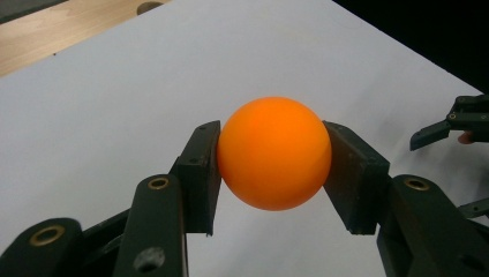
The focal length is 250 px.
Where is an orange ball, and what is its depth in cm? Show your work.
Pixel: (273, 144)
Endpoints: (217, 153), (330, 153)
Apparent span = 330 − 217 = 113 px
True span ≈ 4.0 cm
Distance from the camera = focal length × true span / apparent span = 250 × 4.0 / 113 = 8.8 cm
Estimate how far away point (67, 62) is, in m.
0.275
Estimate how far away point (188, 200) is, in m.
0.078
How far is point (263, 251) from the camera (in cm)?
21.8
